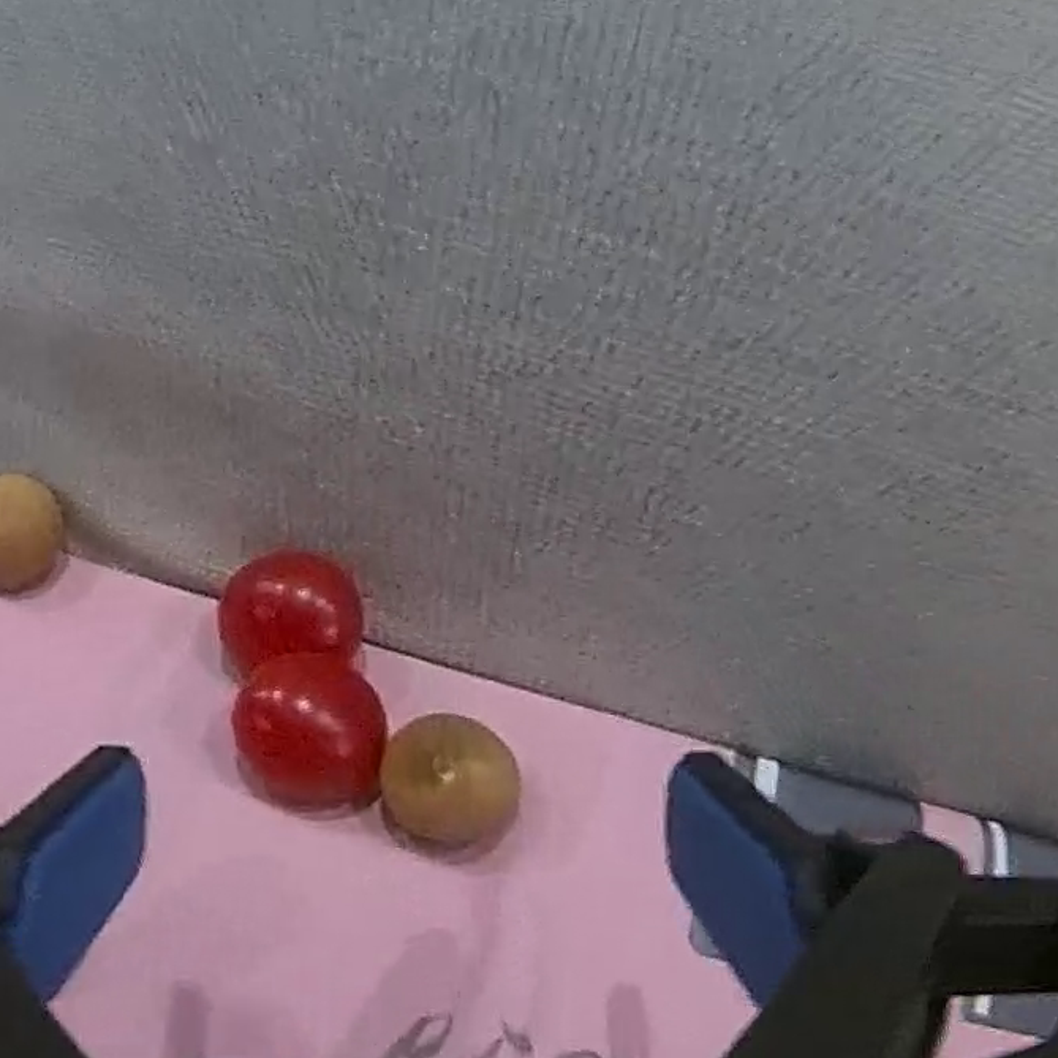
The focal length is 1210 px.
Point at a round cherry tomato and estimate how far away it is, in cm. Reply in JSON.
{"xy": [309, 721], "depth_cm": 22.9}
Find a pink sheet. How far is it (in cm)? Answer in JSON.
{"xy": [272, 943], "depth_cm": 21.3}
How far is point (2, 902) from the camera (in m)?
0.09
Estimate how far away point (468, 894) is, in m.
0.22
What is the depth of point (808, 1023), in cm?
6.8
